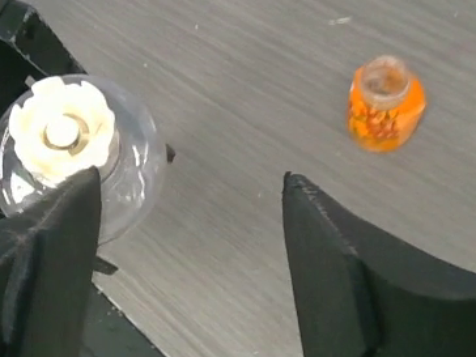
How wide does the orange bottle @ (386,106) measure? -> about 6.0cm
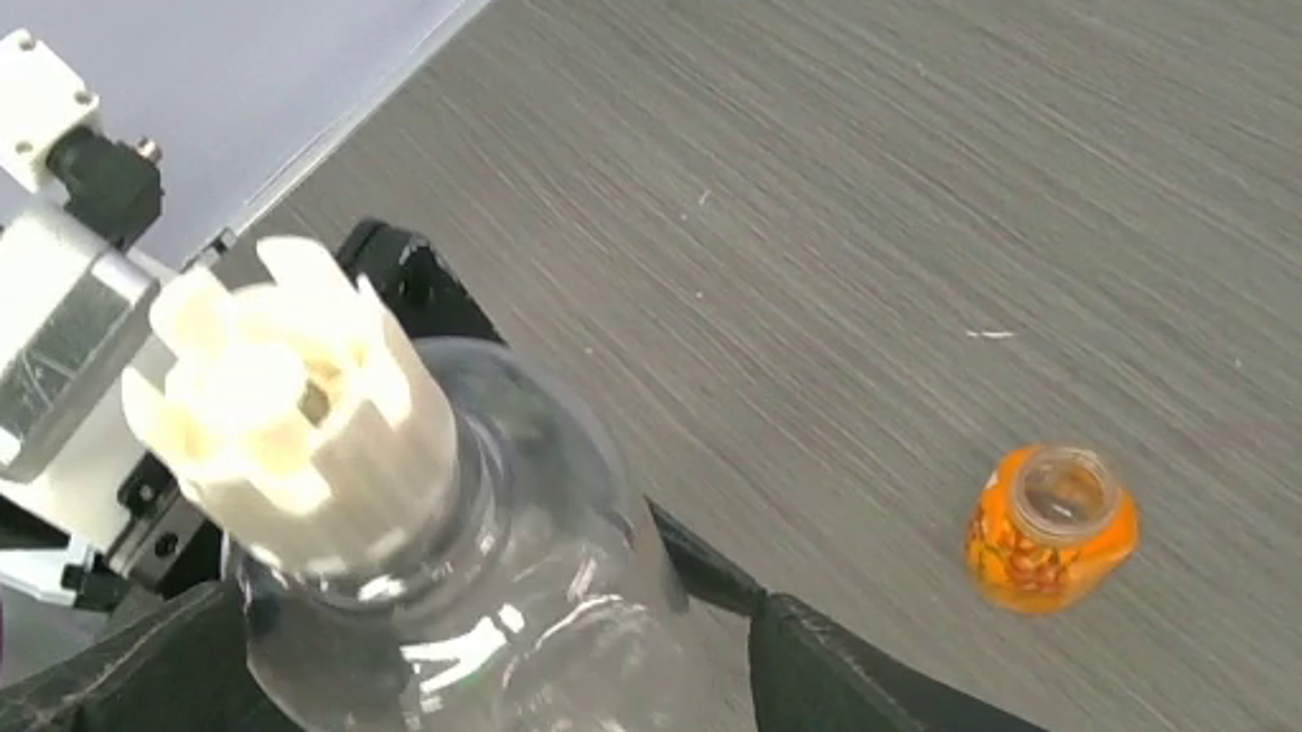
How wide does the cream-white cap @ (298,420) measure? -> about 3.9cm
